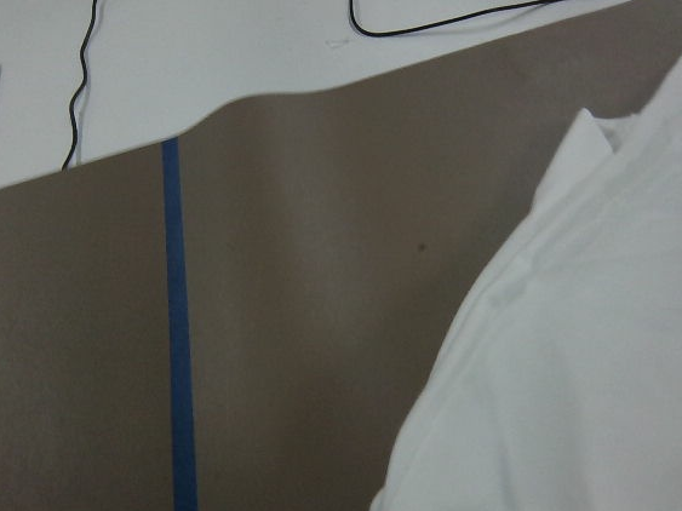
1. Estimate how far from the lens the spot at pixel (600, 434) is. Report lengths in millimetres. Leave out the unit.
208
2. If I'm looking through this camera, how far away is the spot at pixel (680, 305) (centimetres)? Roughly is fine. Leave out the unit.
23
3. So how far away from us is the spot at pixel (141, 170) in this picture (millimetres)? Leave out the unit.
314
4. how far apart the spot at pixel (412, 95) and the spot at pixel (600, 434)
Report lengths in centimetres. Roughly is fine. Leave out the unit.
19
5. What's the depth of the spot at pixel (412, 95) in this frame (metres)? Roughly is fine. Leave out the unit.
0.31
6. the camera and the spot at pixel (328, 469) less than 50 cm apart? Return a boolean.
true
